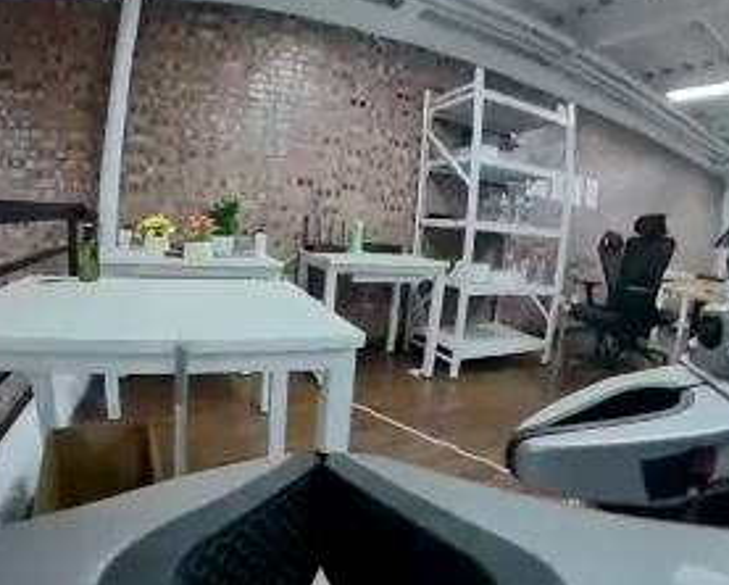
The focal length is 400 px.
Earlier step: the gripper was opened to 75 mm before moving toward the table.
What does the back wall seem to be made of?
Brick or small tiles
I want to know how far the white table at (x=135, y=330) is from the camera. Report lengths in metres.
0.63 m
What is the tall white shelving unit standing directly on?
The brown floor
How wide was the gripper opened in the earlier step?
75 mm
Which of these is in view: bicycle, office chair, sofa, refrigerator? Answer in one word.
Chair
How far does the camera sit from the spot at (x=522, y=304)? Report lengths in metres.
3.73 m
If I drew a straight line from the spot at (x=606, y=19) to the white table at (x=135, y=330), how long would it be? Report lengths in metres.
4.28 m
